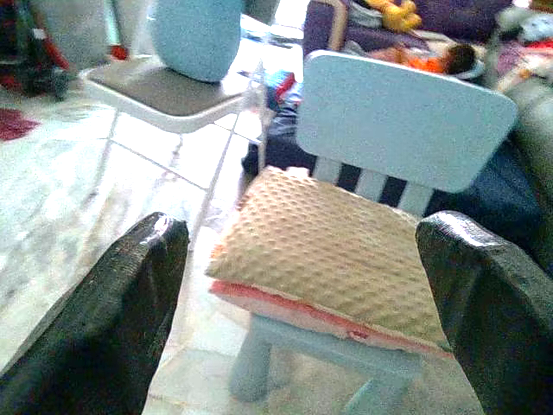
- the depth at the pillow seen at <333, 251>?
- Roughly 54.1 cm from the viewpoint.
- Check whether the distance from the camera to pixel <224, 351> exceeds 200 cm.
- no
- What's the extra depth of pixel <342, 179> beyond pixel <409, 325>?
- 24.8 cm behind.
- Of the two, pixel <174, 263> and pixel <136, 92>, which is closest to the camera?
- Should be pixel <174, 263>.
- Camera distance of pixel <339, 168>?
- About 67.4 cm.
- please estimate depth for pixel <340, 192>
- Estimated at 66.0 cm.
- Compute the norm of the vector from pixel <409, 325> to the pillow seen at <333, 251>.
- About 14.7 cm.
